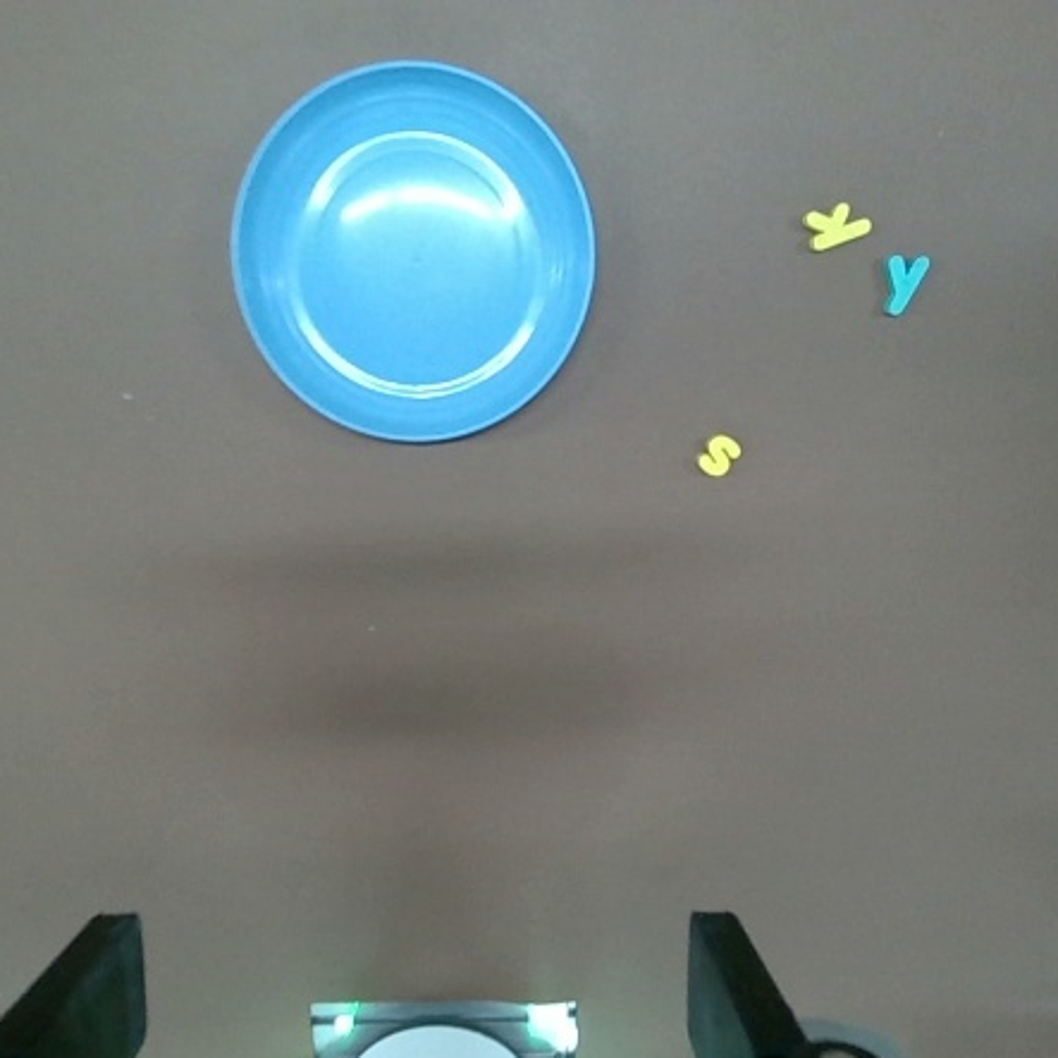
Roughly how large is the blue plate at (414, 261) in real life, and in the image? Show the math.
Physical size ≈ 19.7 cm
Opposite edges: (413, 63), (413, 440)
Size in the image = 440 - 63 = 377 px
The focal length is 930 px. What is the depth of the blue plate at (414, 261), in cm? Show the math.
Distance from the camera = focal length · physical size / size in the image = 930 · 19.7 / 377 = 48.6 cm
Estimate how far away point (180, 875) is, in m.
0.637
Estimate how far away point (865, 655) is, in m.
0.596
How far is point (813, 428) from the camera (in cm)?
55.5
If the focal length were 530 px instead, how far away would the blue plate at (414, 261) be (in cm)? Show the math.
Distance from the camera = focal length · physical size / size in the image = 530 · 19.7 / 377 = 27.7 cm
